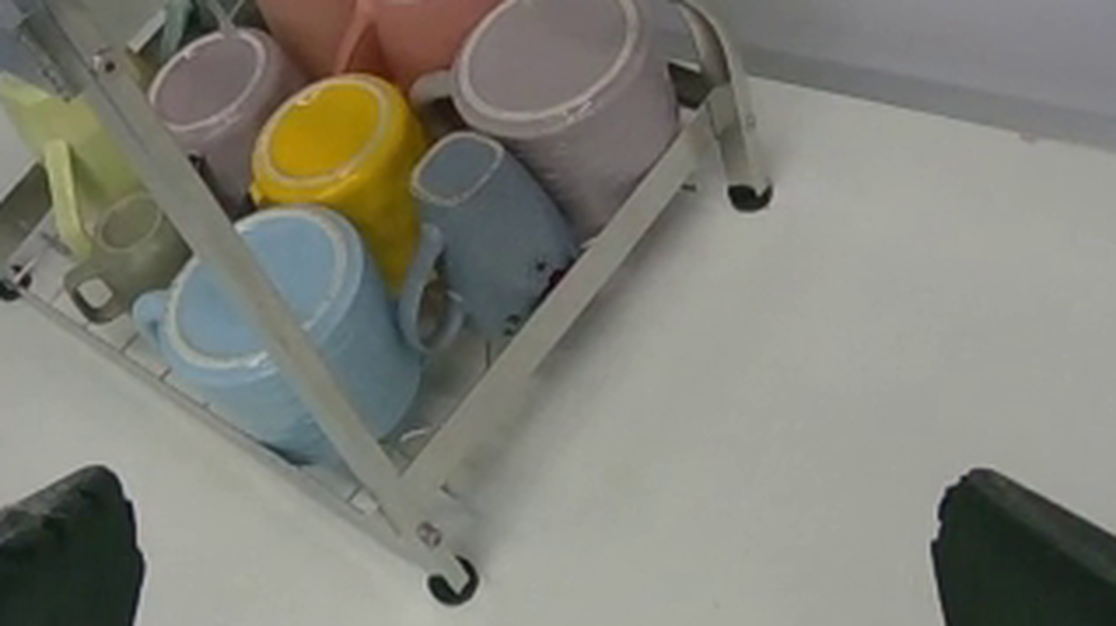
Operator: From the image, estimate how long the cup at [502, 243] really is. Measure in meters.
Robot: Around 0.084 meters long.
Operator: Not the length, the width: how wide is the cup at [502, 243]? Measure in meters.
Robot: Maybe 0.059 meters.
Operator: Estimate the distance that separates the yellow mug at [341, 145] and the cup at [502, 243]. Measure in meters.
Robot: roughly 0.097 meters
